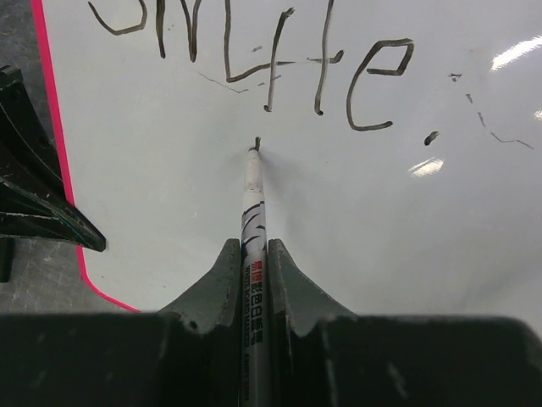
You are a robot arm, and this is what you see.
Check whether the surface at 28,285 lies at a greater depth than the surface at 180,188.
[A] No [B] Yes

B

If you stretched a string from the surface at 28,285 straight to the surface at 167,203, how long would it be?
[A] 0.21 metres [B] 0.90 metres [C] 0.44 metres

A

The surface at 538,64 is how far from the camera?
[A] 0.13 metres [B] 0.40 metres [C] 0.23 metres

A

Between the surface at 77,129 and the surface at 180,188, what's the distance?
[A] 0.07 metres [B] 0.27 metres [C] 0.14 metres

A

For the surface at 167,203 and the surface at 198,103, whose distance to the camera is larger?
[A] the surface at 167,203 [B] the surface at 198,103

A

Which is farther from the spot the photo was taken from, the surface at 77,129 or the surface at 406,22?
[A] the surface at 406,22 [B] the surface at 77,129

B

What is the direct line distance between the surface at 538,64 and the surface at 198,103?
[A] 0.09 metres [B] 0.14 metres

B

